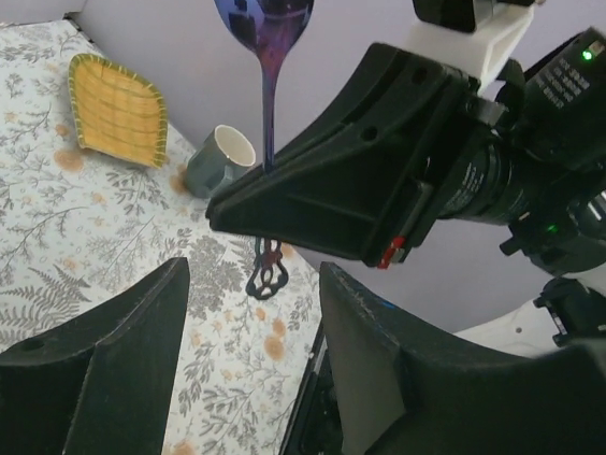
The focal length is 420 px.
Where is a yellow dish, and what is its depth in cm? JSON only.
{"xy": [116, 112], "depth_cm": 69.4}
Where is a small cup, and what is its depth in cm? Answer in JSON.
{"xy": [221, 158], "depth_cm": 63.8}
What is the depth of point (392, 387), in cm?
6.8
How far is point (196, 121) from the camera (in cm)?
82.0
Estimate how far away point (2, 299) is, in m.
0.428
